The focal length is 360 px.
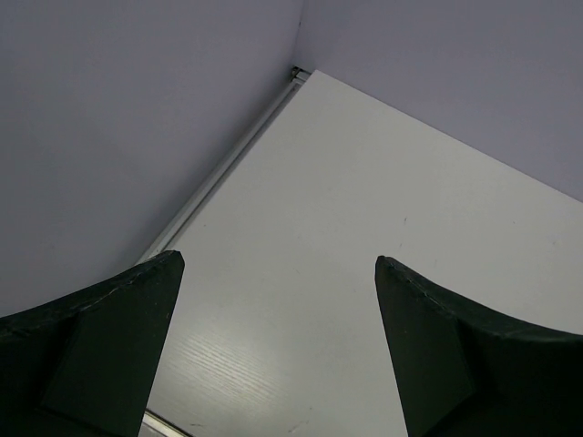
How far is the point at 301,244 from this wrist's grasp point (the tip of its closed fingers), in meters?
0.408

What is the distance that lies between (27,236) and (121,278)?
26.9 cm

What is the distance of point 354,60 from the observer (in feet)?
2.408

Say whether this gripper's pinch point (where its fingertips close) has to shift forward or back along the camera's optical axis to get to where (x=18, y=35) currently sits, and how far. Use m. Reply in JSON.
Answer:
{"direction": "forward", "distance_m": 0.080}

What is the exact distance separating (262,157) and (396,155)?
0.872 feet

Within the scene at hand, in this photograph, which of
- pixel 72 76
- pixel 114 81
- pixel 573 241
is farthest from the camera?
pixel 573 241

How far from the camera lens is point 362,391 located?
46.4 centimetres

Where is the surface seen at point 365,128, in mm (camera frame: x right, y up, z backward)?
(150, 188, -722)

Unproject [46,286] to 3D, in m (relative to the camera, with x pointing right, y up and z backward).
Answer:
(-0.252, -0.066, -0.363)

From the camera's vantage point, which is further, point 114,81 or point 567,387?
point 114,81

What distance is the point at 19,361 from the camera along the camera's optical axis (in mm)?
62

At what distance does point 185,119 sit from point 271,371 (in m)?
0.348

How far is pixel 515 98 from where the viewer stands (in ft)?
2.140

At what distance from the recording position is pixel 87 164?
34.0 centimetres

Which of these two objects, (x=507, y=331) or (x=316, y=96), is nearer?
(x=507, y=331)

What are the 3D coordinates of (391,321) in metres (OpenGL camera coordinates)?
(0.035, -0.035, -0.125)

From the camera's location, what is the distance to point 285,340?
47.9 centimetres

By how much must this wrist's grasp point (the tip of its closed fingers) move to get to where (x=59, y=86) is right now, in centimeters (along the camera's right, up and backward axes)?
(-17.3, 12.1, -12.3)

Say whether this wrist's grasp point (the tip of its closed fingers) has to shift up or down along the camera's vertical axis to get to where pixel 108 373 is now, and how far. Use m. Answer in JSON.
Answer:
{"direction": "down", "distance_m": 0.023}

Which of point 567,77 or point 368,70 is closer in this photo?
point 567,77

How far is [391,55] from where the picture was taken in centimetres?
69.3

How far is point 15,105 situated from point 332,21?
0.609 meters

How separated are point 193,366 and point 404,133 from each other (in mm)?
587

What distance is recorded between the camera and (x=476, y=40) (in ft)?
1.998

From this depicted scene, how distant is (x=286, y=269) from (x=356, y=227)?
0.144 metres

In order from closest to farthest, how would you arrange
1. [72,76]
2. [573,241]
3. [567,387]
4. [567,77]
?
1. [567,387]
2. [72,76]
3. [567,77]
4. [573,241]

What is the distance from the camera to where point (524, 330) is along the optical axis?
7.2 centimetres
